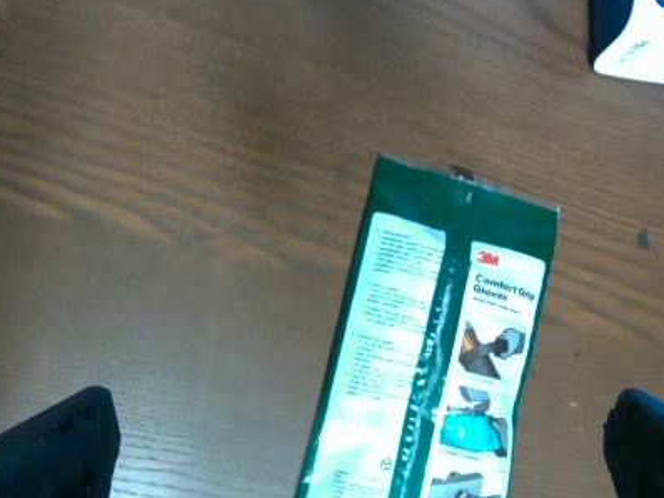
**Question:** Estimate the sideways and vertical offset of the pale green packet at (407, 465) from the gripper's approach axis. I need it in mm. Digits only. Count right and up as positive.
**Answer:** 32, -211

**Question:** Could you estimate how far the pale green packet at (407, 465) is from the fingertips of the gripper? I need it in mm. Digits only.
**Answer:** 271

